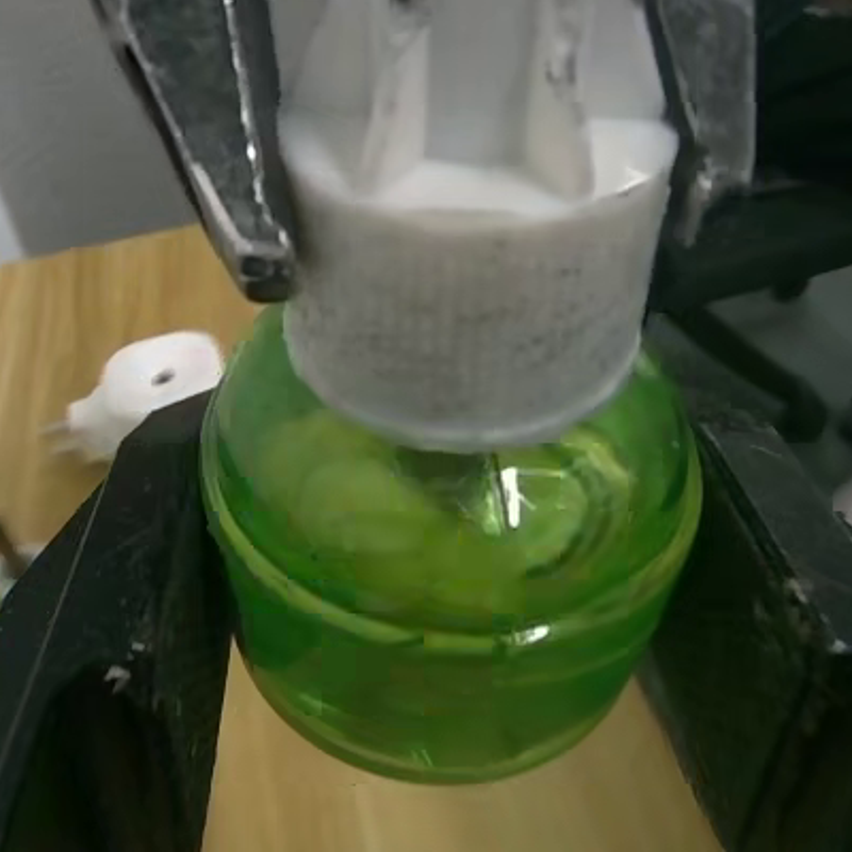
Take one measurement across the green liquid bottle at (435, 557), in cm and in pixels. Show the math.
Physical span ≈ 3.6 cm
Edge pixels: (211, 530), (672, 586)
Apparent span = √((672 - 211)² + (586 - 530)²) = 464 px
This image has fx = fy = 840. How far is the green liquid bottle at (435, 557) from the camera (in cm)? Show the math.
Distance from the camera = focal length × physical span / apparent span = 840 × 3.6 / 464 = 6.5 cm
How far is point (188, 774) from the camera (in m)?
0.063
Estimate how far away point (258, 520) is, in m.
0.064
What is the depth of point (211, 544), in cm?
7.0
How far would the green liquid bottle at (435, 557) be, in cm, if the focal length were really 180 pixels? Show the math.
Distance from the camera = focal length × physical span / apparent span = 180 × 3.6 / 464 = 1.4 cm
